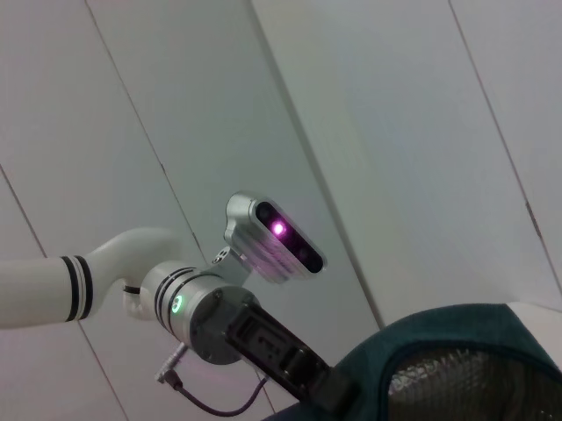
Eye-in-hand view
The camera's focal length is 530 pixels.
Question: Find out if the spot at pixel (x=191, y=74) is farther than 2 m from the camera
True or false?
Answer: False

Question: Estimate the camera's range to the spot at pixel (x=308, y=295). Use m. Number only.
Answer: 1.31

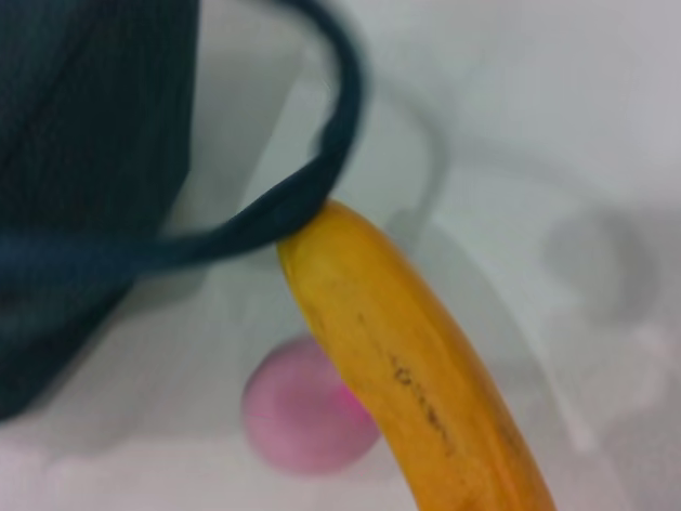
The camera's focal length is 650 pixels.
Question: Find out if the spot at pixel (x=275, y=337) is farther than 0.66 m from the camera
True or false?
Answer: False

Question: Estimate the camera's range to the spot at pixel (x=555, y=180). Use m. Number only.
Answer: 0.33

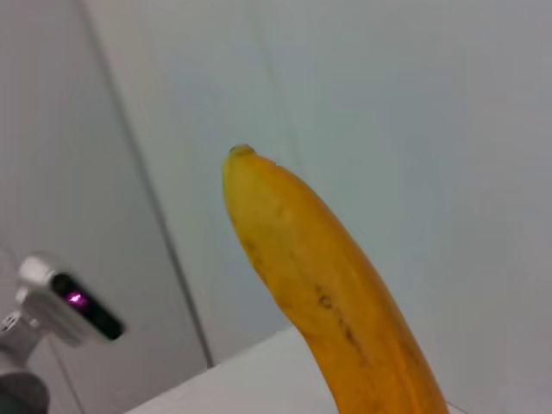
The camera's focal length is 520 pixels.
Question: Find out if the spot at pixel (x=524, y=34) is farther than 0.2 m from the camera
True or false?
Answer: True

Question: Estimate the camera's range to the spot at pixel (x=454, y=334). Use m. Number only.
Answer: 0.49

